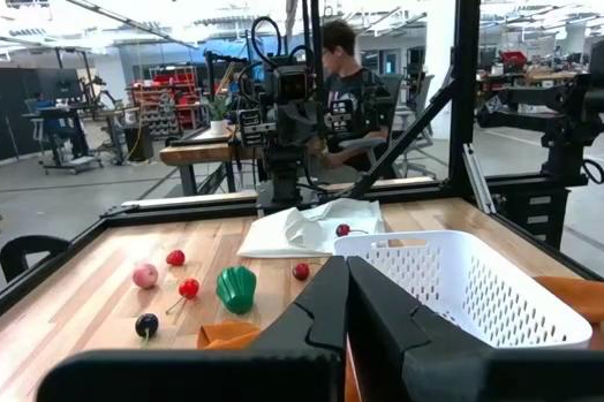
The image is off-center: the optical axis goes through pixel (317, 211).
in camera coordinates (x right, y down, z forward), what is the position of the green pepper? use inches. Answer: -3.7, 3.1, 17.2
